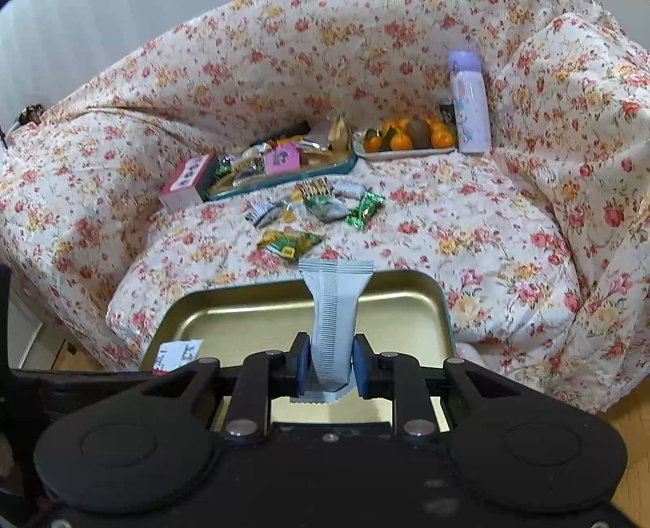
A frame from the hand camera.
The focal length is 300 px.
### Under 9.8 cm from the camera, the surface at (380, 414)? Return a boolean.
False

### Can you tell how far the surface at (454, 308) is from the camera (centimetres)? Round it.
28 cm

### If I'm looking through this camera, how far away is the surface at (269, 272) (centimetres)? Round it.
39 cm

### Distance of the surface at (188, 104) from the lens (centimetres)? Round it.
56 cm

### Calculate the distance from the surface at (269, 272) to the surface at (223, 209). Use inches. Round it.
9 in

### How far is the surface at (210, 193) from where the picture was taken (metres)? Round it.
0.56 m

